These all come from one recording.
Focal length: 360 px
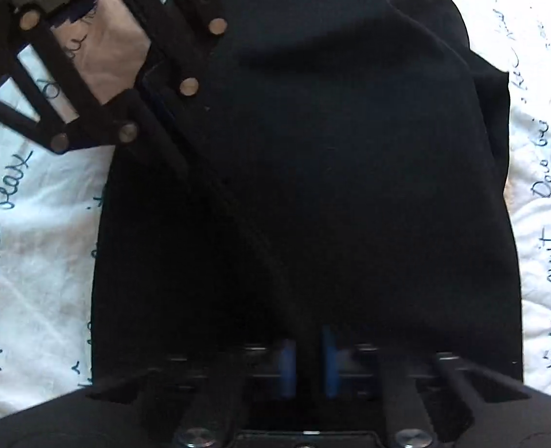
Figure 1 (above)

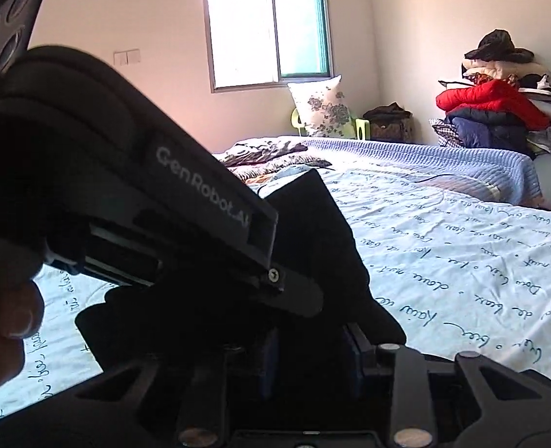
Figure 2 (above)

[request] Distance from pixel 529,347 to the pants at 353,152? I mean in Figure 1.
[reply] about 17.1 cm
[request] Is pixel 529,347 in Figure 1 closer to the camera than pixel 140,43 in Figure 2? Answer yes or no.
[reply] yes
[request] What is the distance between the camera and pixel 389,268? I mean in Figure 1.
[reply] about 16.6 cm
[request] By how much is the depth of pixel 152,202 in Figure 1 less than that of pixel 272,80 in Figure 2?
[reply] 248.5 cm
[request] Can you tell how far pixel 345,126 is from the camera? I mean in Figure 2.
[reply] about 258.4 cm
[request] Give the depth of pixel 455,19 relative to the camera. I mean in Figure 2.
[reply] about 231.1 cm
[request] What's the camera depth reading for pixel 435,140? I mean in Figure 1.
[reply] about 19.1 cm
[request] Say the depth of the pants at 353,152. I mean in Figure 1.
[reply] about 18.7 cm
